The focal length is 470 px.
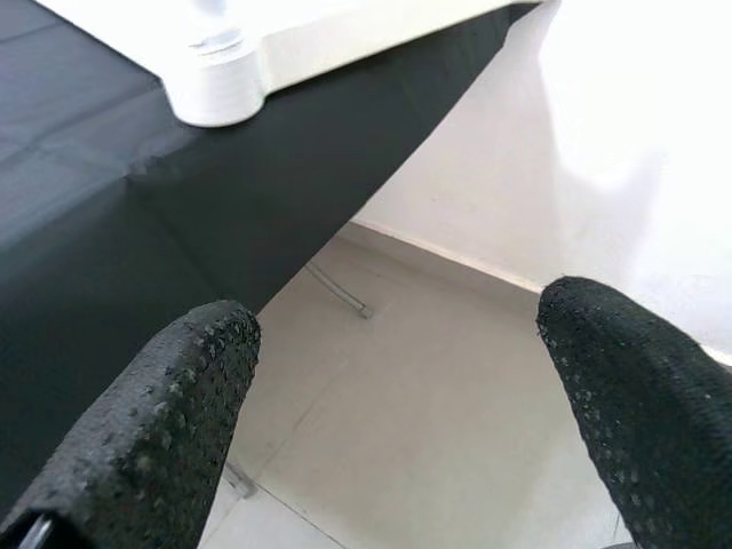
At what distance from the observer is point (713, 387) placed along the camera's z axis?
0.199ft

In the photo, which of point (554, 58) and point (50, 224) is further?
point (554, 58)

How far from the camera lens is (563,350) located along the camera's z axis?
9.2 centimetres

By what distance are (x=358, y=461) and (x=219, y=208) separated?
665 millimetres

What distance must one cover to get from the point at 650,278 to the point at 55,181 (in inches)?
36.81

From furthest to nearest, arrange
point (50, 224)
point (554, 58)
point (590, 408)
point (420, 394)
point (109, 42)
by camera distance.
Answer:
point (420, 394) → point (554, 58) → point (109, 42) → point (50, 224) → point (590, 408)

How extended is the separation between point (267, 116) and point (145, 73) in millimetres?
97

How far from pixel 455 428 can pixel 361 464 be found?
0.18 m

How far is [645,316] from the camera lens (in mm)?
77

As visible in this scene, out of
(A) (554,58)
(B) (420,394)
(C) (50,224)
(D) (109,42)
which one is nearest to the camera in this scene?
(C) (50,224)

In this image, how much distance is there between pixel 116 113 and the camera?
0.26m

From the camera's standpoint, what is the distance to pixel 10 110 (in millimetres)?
270

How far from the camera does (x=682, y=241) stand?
78.1cm

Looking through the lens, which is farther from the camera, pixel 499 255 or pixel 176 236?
pixel 499 255

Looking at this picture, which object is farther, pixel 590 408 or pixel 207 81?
pixel 207 81

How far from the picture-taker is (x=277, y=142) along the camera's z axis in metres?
0.29

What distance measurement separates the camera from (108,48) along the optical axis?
33.6 cm

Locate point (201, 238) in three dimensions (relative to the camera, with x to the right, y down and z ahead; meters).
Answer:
(-0.093, -0.019, 0.257)

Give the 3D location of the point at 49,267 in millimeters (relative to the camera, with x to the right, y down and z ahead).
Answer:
(-140, -2, 202)

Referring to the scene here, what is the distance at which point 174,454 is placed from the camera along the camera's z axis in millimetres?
63

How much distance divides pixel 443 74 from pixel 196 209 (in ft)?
0.99

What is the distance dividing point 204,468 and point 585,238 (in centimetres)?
92.5

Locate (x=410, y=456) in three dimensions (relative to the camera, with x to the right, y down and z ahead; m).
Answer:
(0.073, 0.325, 0.813)
